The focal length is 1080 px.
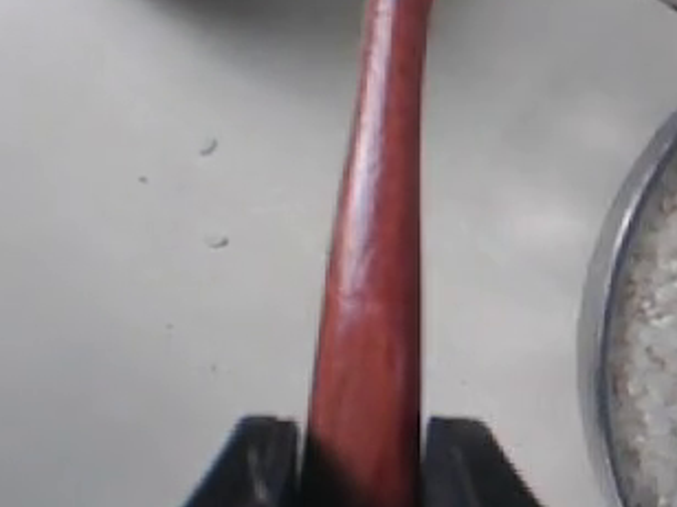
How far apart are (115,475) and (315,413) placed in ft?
0.53

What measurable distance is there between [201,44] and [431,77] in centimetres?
5.5

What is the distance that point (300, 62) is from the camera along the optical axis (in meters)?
0.25

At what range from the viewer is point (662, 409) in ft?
0.65

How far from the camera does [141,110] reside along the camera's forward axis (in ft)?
0.84

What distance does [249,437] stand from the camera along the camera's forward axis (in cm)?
10.9

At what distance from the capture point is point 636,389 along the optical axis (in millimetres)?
196

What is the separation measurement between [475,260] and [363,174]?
0.474ft

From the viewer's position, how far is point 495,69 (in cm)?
25.4

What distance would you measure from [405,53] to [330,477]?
1.83 inches

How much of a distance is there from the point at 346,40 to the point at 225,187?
0.148 feet

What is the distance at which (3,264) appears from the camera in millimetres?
257

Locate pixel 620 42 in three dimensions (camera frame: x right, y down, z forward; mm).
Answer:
(67, -50, 254)

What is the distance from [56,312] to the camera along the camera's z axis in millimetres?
257

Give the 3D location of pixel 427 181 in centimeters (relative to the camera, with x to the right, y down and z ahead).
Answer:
(2.1, -1.7, 25.5)

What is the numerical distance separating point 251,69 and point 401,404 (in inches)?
6.31

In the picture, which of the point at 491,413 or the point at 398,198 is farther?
the point at 491,413

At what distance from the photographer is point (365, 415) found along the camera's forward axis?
0.11 meters

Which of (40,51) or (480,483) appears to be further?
(40,51)

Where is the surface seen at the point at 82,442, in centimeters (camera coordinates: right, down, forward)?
(-6.0, 4.4, 25.8)

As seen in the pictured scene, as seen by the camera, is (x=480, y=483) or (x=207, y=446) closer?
(x=480, y=483)
